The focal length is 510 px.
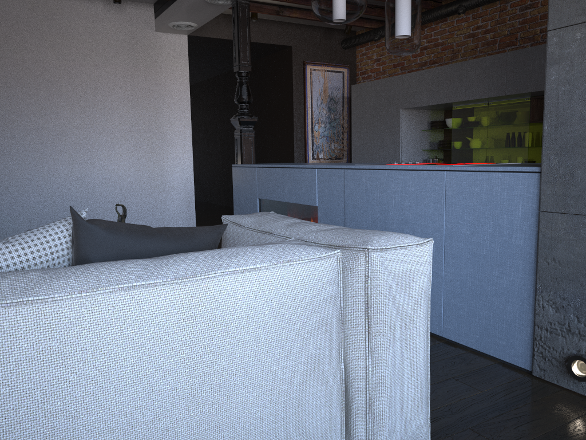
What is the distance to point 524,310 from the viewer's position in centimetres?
207

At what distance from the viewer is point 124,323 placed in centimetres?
108

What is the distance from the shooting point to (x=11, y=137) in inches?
214

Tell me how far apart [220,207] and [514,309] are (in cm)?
752

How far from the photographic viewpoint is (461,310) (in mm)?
2359

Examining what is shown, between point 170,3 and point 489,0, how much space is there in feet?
11.1

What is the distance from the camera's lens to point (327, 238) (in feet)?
5.23

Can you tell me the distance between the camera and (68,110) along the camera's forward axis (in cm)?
570

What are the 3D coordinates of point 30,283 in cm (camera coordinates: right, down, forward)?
(-55, 13, 105)

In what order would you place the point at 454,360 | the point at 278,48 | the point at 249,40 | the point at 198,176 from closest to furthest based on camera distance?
the point at 454,360 → the point at 249,40 → the point at 278,48 → the point at 198,176

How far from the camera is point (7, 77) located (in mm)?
5372

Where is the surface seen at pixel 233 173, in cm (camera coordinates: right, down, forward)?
(-52, -44, 446)

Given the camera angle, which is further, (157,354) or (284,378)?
(284,378)

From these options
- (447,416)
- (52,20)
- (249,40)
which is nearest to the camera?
(447,416)

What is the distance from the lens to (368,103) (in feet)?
20.9

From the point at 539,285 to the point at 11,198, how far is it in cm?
536

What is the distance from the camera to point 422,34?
644cm

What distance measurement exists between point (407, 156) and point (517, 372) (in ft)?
13.7

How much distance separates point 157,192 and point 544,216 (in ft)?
16.8

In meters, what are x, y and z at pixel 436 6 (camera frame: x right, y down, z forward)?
(1.72, -2.59, 6.07)

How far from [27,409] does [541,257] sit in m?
1.80

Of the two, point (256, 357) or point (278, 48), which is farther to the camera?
point (278, 48)

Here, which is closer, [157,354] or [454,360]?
[157,354]
